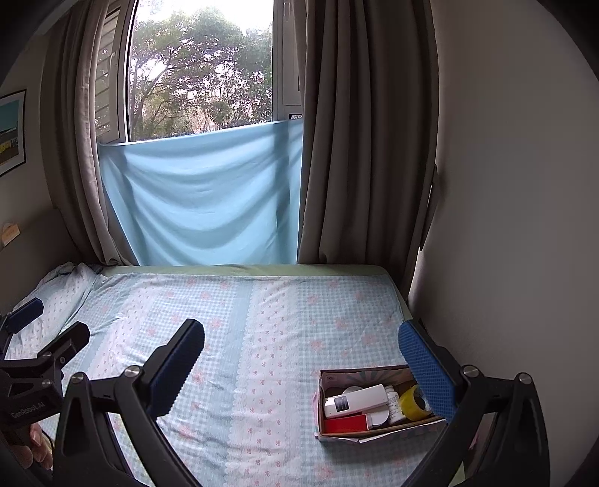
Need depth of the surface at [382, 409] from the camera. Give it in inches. 17.3
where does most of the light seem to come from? daylight through the window
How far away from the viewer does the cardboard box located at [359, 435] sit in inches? 14.6
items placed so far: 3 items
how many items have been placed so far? 3 items
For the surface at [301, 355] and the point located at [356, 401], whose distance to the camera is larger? surface at [301, 355]
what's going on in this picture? black gripper arms reach over a bed with a patterned cover, where an open box of small items sits near a curtained window.
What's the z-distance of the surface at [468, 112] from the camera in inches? 19.9
